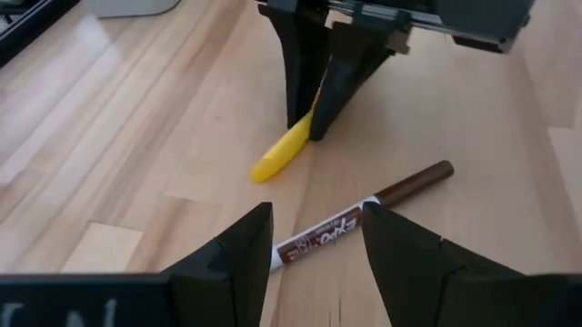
Is a gripper opening of 0.036 m wide enough to fit around the yellow marker located at 279,155? -> yes
The yellow marker located at 279,155 doesn't move. Which direction in the frame, up or down, does the brown marker located at 342,223 have to travel to reach it? -> up
